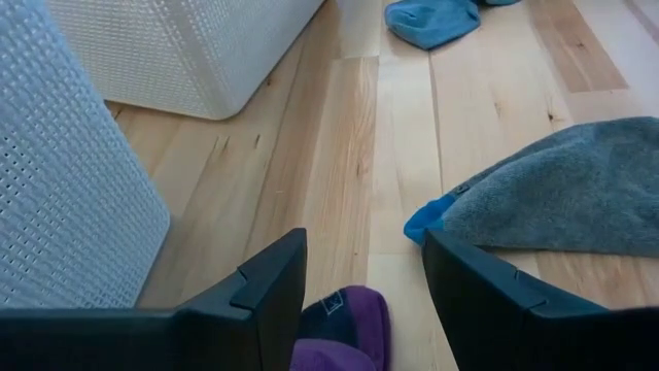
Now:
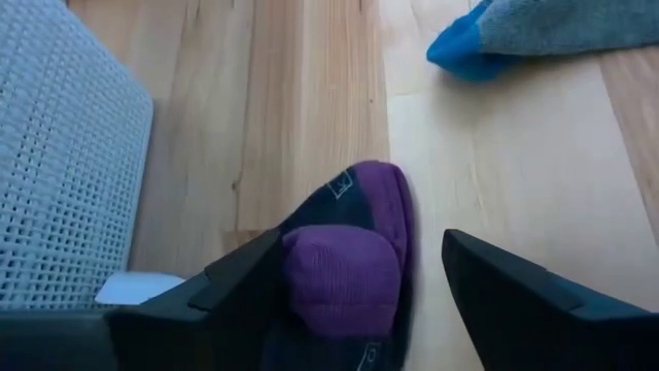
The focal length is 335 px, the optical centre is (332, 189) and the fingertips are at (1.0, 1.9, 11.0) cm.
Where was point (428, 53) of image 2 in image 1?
[405, 228]
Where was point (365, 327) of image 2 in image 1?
out of view
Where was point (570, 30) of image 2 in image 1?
[512, 232]
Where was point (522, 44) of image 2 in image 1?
[475, 238]
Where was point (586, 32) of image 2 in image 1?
[523, 235]
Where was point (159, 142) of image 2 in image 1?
[166, 254]
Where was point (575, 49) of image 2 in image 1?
[515, 246]
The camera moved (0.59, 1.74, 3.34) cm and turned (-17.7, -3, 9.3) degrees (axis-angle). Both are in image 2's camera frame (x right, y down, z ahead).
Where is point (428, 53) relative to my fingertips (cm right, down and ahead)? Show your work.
Same point in image 1: (405, 228)
Lens distortion: small
Without the rotation = (405, 228) rotated by (17.7, 3, -9.3) degrees = (422, 109)
Parallax in y = 109 - 53 = 56 px
Pixels from centre = 109 - 189 = -80 px
Depth = (focal length × move down - pixels from centre × move ahead) / parallax = (335 × 1.74 - (-80) × 3.34) / 56 = (582.9 - (-267.2)) / 56 = 850.1 / 56 = 15.2 cm
Right of the camera = (x - centre x) × depth / focal length = (428 - 332) × 15.2 / 335 = 4.4 cm
Down from the camera = (y - centre y) × depth / focal length = (53 - 189) × 15.2 / 335 = -6.2 cm
From the fingertips = (right, down, depth) - fingertips = (4.4, -6.2, 15.2) - (1.0, 1.9, 11.0) = (3.4, -8.1, 4.2) cm
Between the fingers? no
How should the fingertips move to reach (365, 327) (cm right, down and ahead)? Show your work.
Same point in image 1: out of view, so can't triangulate
Estimated depth ≈ 10.6 cm
Right of the camera = (x - centre x) × depth / focal length = (365 - 332) × 10.6 / 335 = 1.0 cm
Down from the camera = (y - centre y) × depth / focal length = (327 - 189) × 10.6 / 335 = 4.4 cm
From the fingertips = (right, down, depth) - fingertips = (1.0, 4.4, 10.6) - (1.0, 1.9, 11.0) = (0.0, 2.5, -0.4) cm
Between the fingers? no
